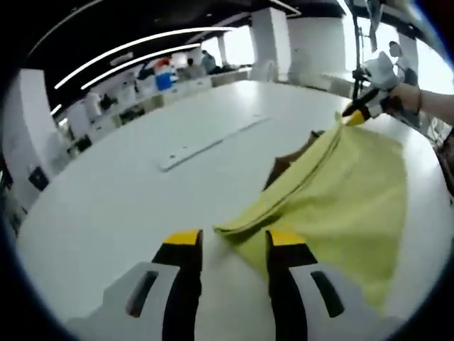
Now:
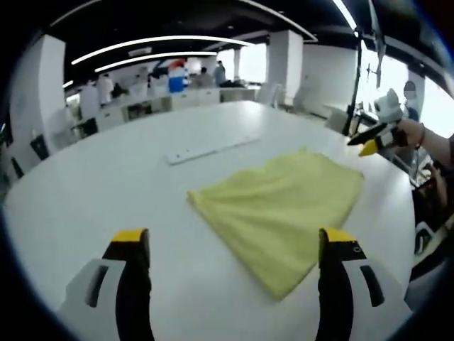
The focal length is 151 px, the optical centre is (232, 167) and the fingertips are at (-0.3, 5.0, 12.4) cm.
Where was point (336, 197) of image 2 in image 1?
[386, 179]
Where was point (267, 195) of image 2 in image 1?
[314, 197]
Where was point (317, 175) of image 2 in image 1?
[357, 155]
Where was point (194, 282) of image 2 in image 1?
out of view
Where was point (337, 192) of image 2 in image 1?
[386, 171]
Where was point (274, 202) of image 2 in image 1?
[326, 203]
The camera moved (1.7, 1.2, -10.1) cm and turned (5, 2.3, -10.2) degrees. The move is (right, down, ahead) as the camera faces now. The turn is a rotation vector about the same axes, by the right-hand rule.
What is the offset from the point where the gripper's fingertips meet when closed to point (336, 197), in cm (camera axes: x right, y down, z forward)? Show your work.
In image 1: (386, 179)
Lens distortion: too large to triangulate
Depth by eye ≈ 25.0 cm
Right of the camera ≈ 21.1 cm
Down from the camera ≈ 6.3 cm
Offset = (right, down, depth) - fingertips = (21.1, 6.3, 25.0) - (-0.3, 5.0, 12.4) = (21.4, 1.3, 12.6) cm
Between the fingers? no
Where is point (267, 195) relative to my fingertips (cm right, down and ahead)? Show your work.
In image 1: (314, 197)
Lens distortion: too large to triangulate
Depth by eye ≈ 25.9 cm
Right of the camera ≈ 6.1 cm
Down from the camera ≈ 5.1 cm
Offset = (right, down, depth) - fingertips = (6.1, 5.1, 25.9) - (-0.3, 5.0, 12.4) = (6.4, 0.1, 13.5) cm
Between the fingers? no
